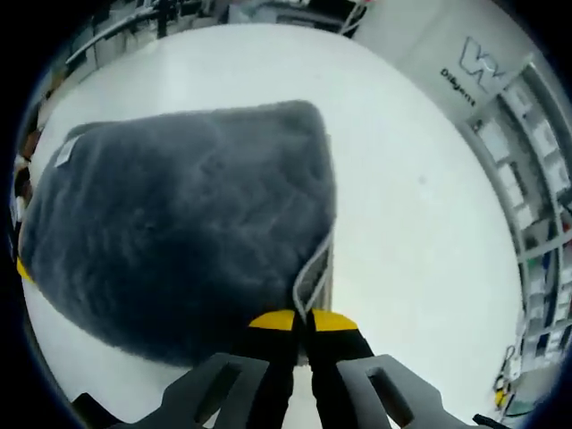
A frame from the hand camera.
Quick one: depth of the folded grey plush towel near (179, 223)?
A. 0.175 m
B. 0.106 m
C. 0.292 m
D. 0.063 m
B
Quick one: depth of point (324, 179)?
A. 0.111 m
B. 0.159 m
C. 0.077 m
D. 0.054 m
B
Quick one: depth of point (364, 159)?
A. 0.101 m
B. 0.360 m
C. 0.682 m
D. 0.190 m
D
Quick one: depth of point (193, 309)?
A. 0.034 m
B. 0.057 m
C. 0.094 m
C
Quick one: depth of point (276, 106)?
A. 0.308 m
B. 0.178 m
B
Quick one: depth of point (226, 312)?
A. 0.215 m
B. 0.100 m
B
